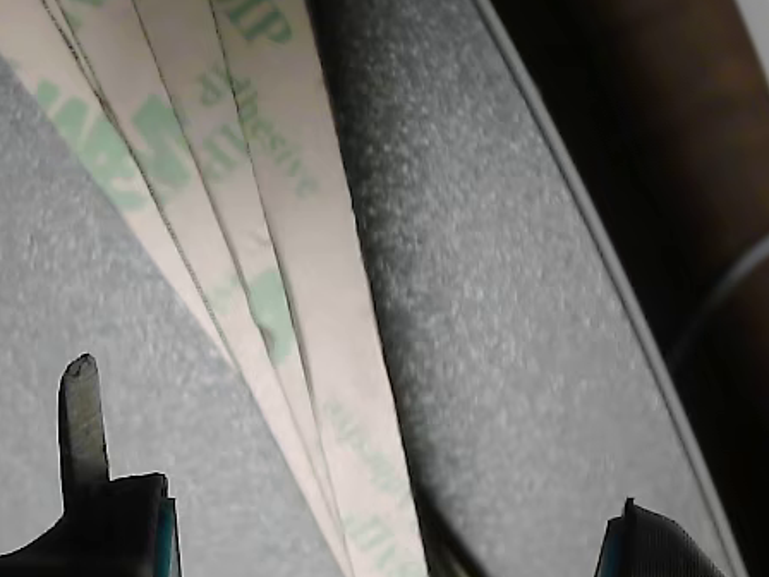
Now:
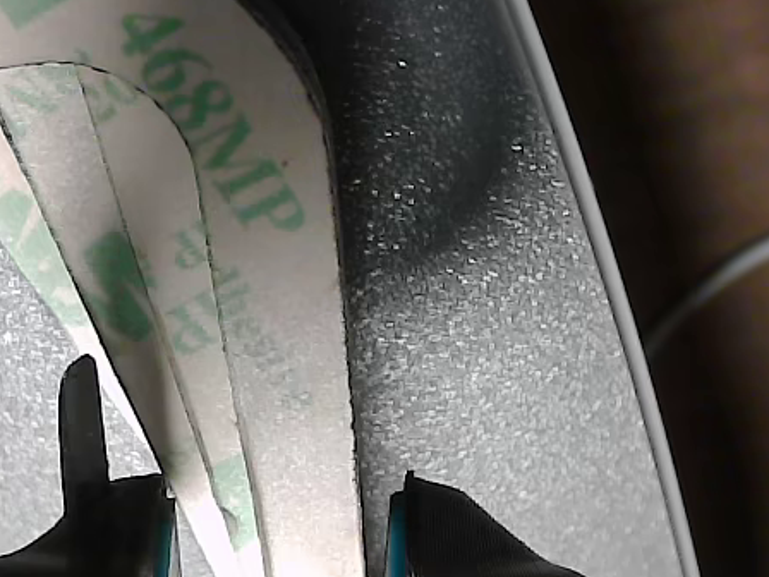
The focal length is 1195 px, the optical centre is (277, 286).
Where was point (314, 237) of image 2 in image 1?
[301, 45]
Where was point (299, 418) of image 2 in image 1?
[309, 204]
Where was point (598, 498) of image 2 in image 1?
[587, 340]
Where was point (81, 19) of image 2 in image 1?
out of view
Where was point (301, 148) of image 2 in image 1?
out of view
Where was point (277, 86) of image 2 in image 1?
out of view
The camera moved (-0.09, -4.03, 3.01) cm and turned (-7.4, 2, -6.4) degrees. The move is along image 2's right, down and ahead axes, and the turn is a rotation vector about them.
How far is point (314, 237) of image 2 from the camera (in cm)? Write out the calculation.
In image 1: (301, 45)
Lens distortion: small
With the camera's turn undone = (301, 45) rotated by (7.4, -2, 6.4) degrees = (296, -118)
Parallax in y = -118 - 237 = -355 px
Pixels from centre = -118 - 286 = -404 px
Depth = (focal length * move down - pixels from centre * move ahead) / parallax = (1195 * (-4.03) - (-404) * 3.01) / (-355) = (-4815.85 - (-1216.04)) / (-355) = -3599.81 / (-355) = 10.1 cm
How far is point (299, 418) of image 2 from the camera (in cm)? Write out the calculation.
In image 1: (309, 204)
Lens distortion: small
With the camera's turn undone = (309, 204) rotated by (7.4, -2, 6.4) degrees = (285, 49)
Parallax in y = 49 - 418 = -369 px
Pixels from centre = 49 - 286 = -237 px
Depth = (focal length * move down - pixels from centre * move ahead) / parallax = (1195 * (-4.03) - (-237) * 3.01) / (-369) = (-4815.85 - (-713.37)) / (-369) = -4102.48 / (-369) = 11.1 cm
